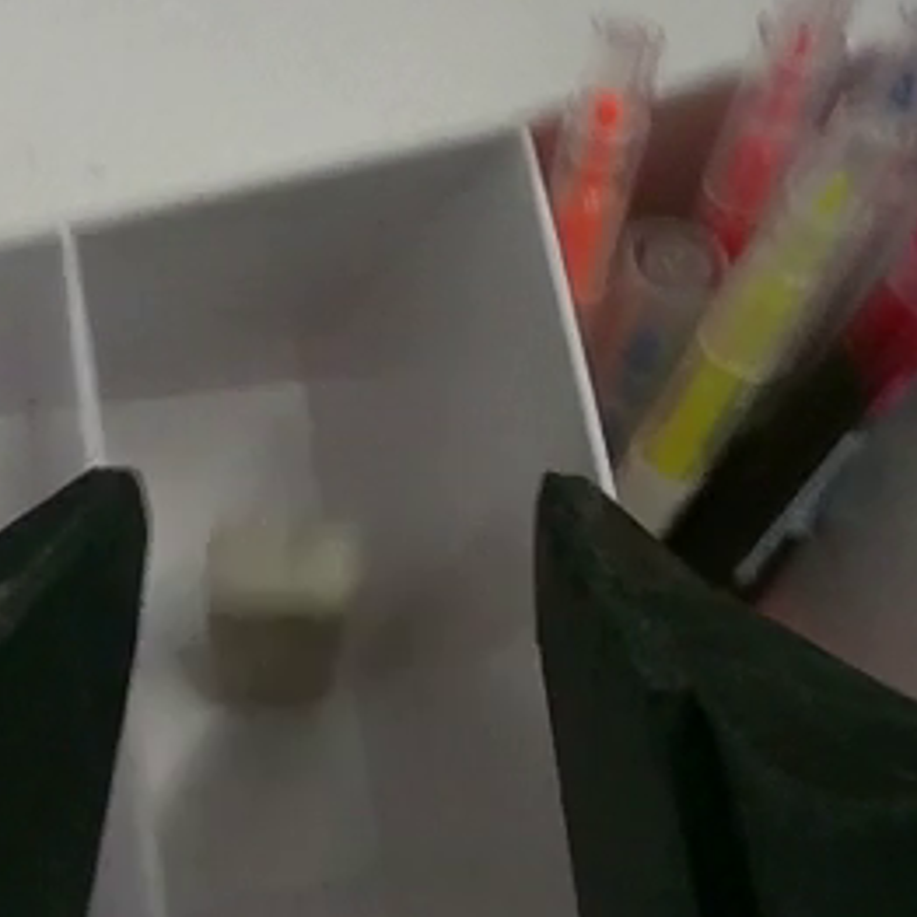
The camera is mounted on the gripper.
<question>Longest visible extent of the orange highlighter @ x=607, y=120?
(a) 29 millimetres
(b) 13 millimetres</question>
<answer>(a) 29 millimetres</answer>
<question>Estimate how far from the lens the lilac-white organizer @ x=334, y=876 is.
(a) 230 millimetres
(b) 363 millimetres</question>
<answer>(a) 230 millimetres</answer>
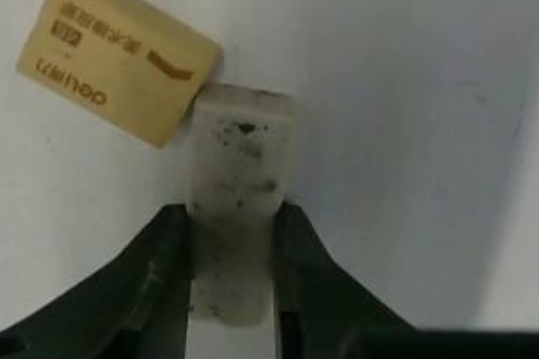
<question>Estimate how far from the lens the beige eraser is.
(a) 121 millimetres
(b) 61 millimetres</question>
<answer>(a) 121 millimetres</answer>
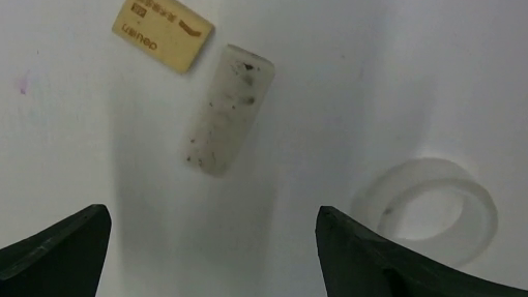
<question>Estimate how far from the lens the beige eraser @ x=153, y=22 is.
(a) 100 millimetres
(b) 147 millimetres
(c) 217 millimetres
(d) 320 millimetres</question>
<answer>(b) 147 millimetres</answer>
